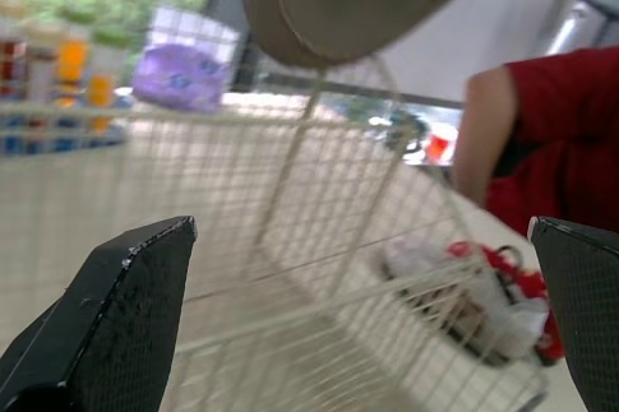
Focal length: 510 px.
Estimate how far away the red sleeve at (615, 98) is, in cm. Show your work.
Real size ~ 14.7 cm
Edge pixels: (614, 48), (617, 134)
Size in the image = sqrt((617 - 614)**2 + (134 - 48)**2) = 86 px
Distance from the camera = focal length * real size / size in the image = 510 * 14.7 / 86 = 87.2 cm
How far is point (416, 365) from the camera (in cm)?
35.9
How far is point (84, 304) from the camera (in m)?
0.06
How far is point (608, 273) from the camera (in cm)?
7.7
